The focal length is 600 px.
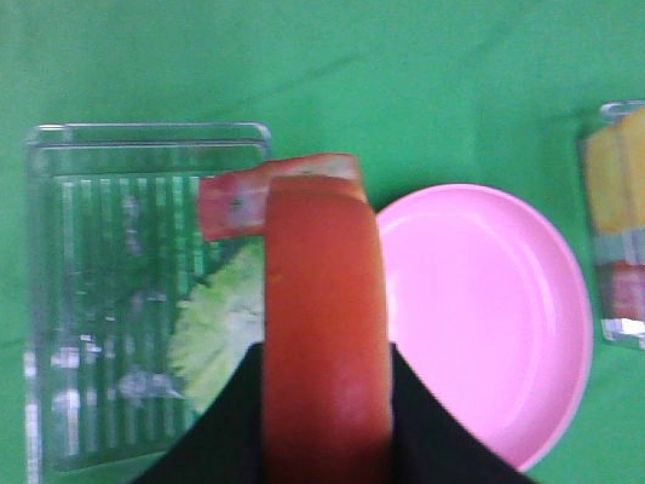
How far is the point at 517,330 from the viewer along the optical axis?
457mm

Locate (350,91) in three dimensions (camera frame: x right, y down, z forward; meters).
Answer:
(0.021, -0.112, 0.440)

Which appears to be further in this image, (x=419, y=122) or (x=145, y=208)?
(x=419, y=122)

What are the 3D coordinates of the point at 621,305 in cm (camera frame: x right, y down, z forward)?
(23.6, 5.0, 47.9)

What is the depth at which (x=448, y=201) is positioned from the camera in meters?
0.432

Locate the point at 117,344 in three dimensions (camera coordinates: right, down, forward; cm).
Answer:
(-12.3, 6.1, 36.1)

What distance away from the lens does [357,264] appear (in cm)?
8.8

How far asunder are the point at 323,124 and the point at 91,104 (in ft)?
0.511

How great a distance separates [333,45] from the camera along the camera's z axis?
0.440 metres

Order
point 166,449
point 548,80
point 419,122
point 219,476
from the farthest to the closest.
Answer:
point 548,80 → point 419,122 → point 166,449 → point 219,476

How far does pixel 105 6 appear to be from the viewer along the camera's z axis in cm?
38.6

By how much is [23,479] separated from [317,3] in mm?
364

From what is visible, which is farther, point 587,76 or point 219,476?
point 587,76

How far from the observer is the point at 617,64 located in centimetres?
53.8

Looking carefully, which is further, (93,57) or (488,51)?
(488,51)

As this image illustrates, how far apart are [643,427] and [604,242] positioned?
0.154 metres

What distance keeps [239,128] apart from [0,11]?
159 mm

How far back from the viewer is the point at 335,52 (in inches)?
17.31

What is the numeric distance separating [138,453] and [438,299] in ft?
0.735

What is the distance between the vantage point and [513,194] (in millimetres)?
480

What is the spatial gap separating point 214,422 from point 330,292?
0.083ft

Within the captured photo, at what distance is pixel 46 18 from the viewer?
0.372 meters

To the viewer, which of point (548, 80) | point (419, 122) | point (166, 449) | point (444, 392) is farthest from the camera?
point (548, 80)
